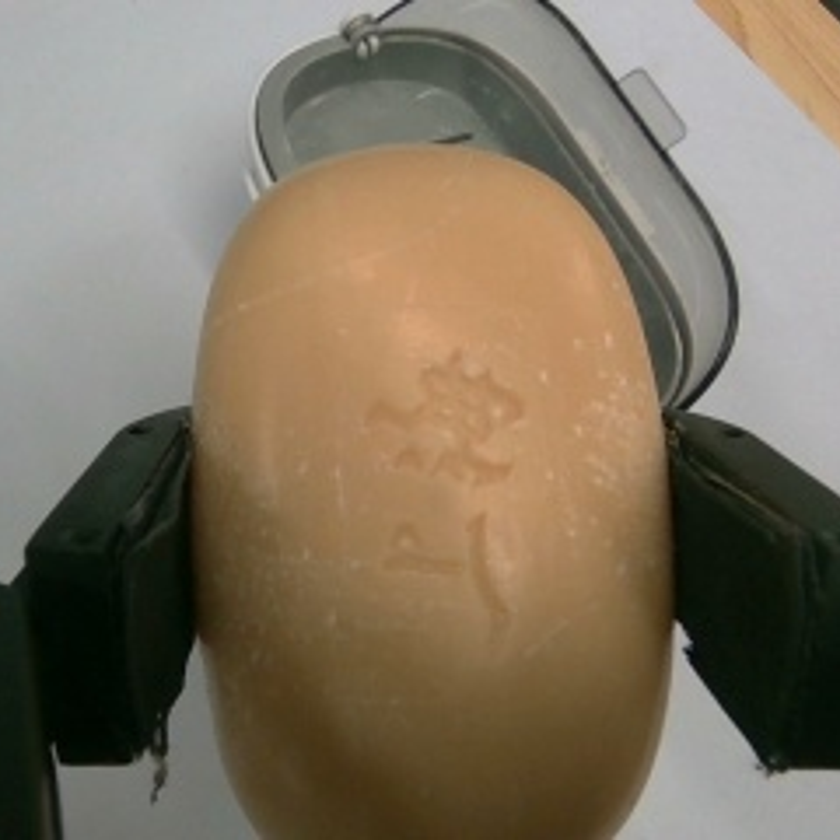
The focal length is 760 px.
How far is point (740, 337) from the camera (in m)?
0.23
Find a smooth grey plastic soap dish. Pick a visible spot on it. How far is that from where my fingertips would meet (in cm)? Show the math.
Where the fingertips would meet: pixel (422, 463), depth ≈ 11.2 cm
Smooth grey plastic soap dish: pixel (600, 134), depth ≈ 19.7 cm
Forward = object depth − fingertip depth = 19.7 − 11.2 = 8.5 cm
Right of the fingertips ≈ 5.3 cm
Down from the fingertips ≈ -8.1 cm
Total distance = √(forward² + right² + down²) = √(8.5² + 5.3² + (-8.1)²) = 12.9 cm
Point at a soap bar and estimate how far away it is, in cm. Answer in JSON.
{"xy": [435, 488], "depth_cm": 7.4}
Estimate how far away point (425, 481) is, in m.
0.07
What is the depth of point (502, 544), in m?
0.07
